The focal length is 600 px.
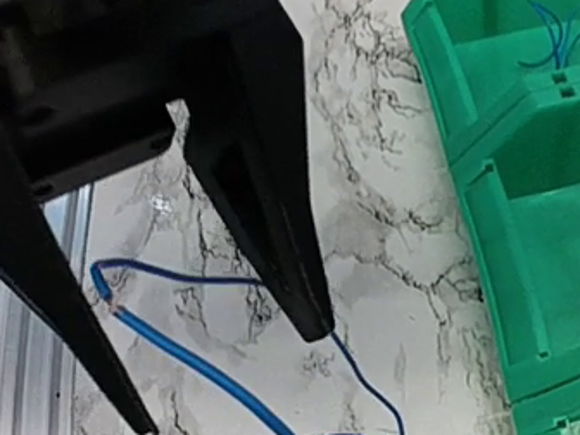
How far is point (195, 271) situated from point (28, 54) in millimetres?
235

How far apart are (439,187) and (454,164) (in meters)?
0.041

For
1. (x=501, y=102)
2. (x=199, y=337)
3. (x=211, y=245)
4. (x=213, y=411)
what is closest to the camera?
(x=501, y=102)

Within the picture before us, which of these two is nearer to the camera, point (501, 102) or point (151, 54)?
point (151, 54)

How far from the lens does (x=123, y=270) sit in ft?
1.167

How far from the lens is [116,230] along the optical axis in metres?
0.371

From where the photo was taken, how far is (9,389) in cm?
33.9

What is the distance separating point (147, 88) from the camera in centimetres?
14.2

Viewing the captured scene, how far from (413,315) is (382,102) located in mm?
138

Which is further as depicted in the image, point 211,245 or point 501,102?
point 211,245

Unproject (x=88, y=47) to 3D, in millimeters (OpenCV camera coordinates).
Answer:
(-44, -36, 121)

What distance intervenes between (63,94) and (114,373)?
2.44 inches

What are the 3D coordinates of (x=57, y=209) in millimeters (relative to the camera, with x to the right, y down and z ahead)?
(-162, -4, 395)

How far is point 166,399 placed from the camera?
309mm

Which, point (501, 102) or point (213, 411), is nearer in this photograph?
point (501, 102)

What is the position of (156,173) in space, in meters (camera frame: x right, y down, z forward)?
(-0.088, -0.028, 0.384)

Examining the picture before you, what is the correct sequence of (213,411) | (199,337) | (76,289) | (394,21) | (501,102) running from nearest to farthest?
(76,289) < (501,102) < (213,411) < (199,337) < (394,21)

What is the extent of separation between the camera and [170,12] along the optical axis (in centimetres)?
13.0

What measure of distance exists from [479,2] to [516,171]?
0.399 feet

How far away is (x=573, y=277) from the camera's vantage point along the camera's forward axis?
0.277 metres

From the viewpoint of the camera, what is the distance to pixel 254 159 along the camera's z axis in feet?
0.467

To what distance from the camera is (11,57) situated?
11.6 centimetres

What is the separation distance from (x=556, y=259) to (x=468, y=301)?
0.167ft
